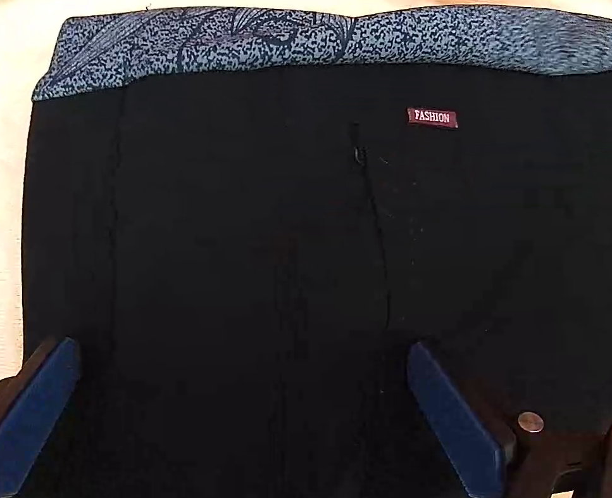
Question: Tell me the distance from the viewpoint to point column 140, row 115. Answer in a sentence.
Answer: It's 12 centimetres away.

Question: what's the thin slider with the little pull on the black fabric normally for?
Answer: It's a zip, used to open and close a pocket or gap in the fabric.

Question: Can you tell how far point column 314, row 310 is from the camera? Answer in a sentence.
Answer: It's 12 centimetres away.

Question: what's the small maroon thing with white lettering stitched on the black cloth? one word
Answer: Label

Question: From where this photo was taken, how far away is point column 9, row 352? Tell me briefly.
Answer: Somewhere near 11 centimetres.

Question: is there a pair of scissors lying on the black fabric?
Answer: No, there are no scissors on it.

